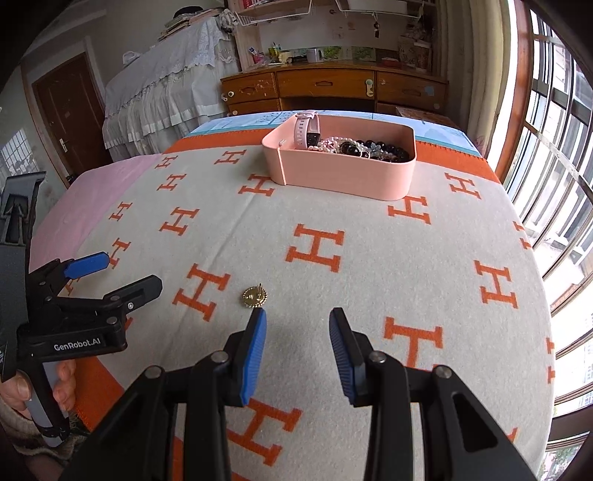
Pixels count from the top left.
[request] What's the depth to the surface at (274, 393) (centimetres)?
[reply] 12.6 cm.
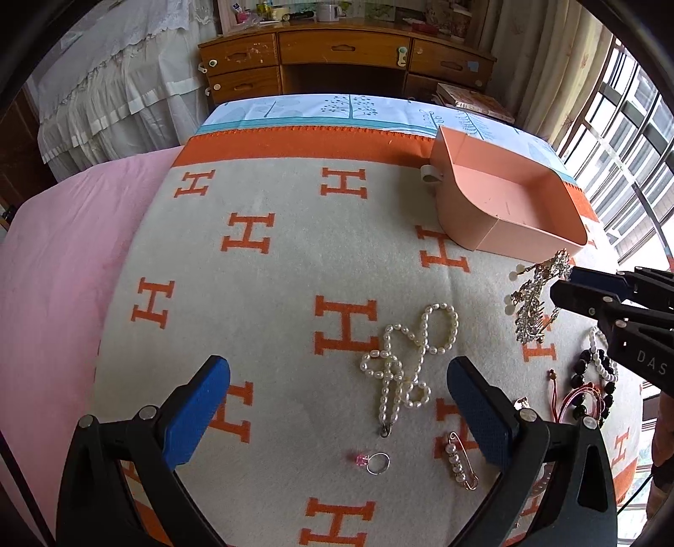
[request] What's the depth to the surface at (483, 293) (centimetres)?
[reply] 19.5 cm.
